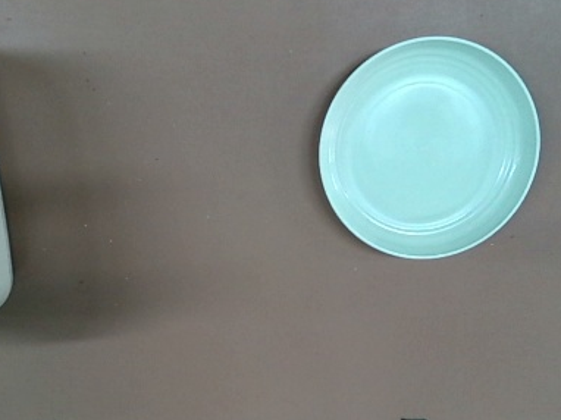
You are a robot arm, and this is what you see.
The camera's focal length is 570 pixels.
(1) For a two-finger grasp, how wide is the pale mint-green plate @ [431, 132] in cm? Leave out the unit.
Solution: 20.0
